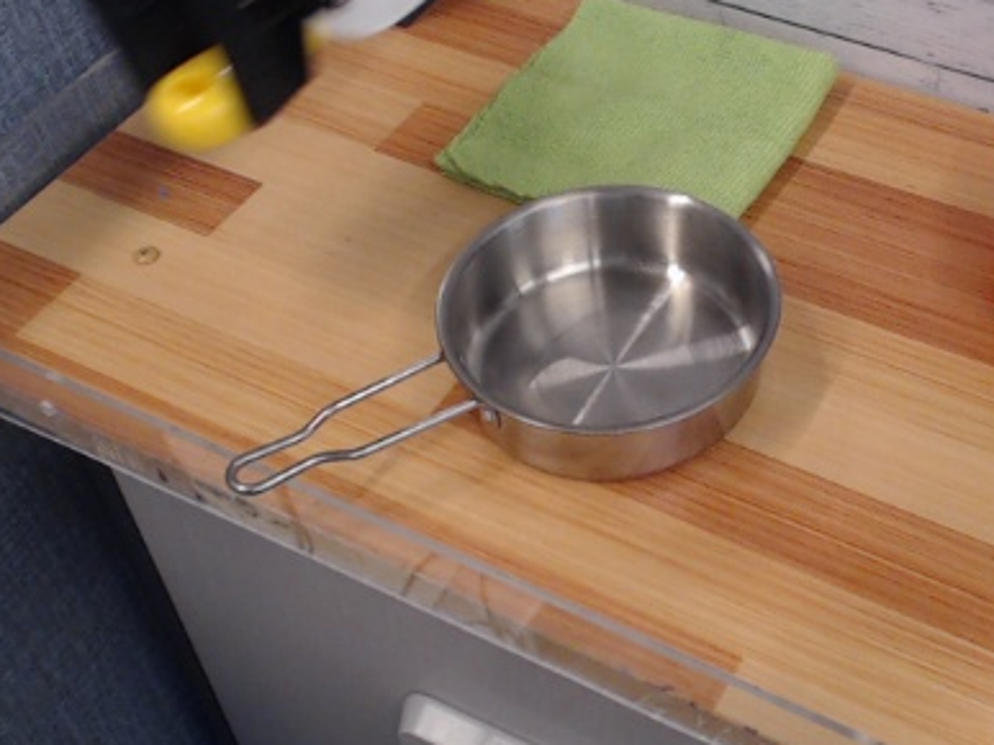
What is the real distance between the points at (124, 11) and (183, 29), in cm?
2.5
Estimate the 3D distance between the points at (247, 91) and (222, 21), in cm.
2.4
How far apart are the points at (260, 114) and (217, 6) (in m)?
0.037
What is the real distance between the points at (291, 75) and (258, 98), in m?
0.017
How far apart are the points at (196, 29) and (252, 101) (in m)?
0.043
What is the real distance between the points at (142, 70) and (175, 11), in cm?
2.0
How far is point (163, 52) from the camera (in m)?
0.448
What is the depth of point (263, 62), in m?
0.422
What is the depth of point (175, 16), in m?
0.450
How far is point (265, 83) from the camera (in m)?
0.427
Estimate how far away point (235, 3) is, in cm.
40.7
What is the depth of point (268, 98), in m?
0.432
